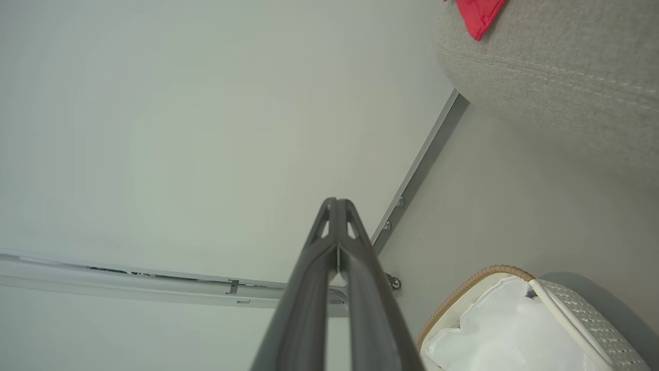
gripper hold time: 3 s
(1) Determine whether the point at [324, 119] is located at a distance greater than 10 inches from the camera.
Solution: yes
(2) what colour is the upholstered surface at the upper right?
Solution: It's grey.
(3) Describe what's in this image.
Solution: A grey two-fingered gripper points toward a lined basket on a grey floor, with a grey upholstered piece, a bit of red fabric and white panels around it.
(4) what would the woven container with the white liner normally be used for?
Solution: It's normally used for holding or storing household items.
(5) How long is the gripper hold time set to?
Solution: It's set to 3 s.
(6) The red cloth located at [479, 15] is how far from the camera? Round it.
Solution: I'd estimate 9 inches.
